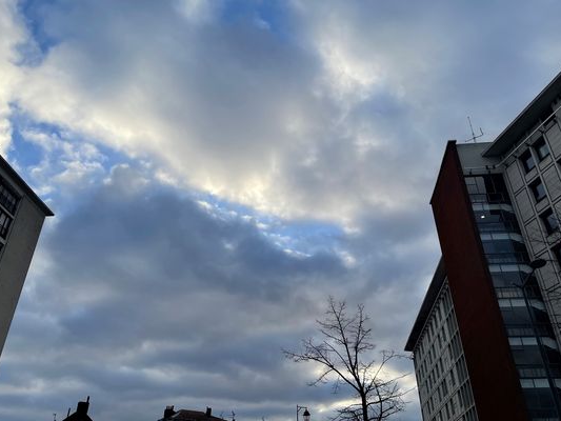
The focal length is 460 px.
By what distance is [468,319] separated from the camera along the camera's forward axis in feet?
149

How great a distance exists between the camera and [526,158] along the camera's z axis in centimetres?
4358

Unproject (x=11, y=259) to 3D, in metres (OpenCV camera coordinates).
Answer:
(-30.18, 5.48, 51.57)

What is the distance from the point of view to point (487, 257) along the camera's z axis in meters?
41.9

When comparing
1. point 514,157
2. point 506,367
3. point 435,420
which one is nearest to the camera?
point 506,367

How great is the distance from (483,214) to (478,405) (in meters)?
18.2

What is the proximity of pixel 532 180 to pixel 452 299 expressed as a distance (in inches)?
665

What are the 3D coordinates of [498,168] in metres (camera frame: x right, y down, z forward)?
(21.87, -4.17, 46.73)

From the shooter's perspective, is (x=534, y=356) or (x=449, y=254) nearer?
(x=534, y=356)

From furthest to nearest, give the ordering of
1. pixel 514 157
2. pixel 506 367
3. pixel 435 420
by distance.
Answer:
pixel 435 420 > pixel 514 157 > pixel 506 367

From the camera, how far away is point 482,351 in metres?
42.5

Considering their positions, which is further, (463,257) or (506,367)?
(463,257)

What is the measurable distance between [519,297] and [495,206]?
9009 mm

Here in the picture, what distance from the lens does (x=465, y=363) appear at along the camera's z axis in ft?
166

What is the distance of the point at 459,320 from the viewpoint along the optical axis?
159 ft

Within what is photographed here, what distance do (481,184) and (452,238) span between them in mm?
6261

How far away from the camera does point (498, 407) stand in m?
38.9

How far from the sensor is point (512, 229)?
42909mm

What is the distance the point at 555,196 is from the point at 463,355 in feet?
71.0

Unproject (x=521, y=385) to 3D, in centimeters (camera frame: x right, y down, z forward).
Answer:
(1875, 1363, 3623)

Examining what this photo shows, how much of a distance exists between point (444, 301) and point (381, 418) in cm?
4262

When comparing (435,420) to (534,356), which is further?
(435,420)

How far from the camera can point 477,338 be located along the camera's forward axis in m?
43.6
